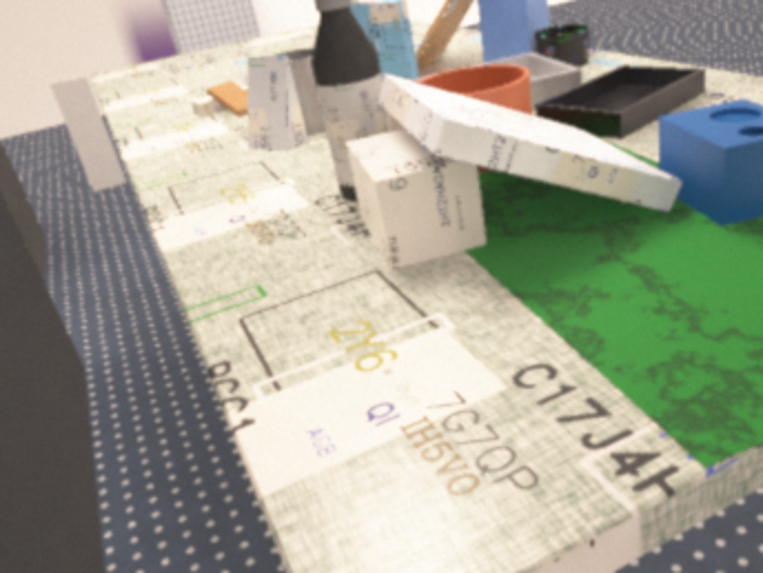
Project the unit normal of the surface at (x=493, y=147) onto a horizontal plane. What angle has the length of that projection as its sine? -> 90 degrees
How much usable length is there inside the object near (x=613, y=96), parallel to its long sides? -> 15.0 cm
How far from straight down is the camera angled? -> 63 degrees
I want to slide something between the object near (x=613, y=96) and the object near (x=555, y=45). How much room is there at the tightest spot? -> 12.6 cm
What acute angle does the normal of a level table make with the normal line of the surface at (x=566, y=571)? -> 90 degrees
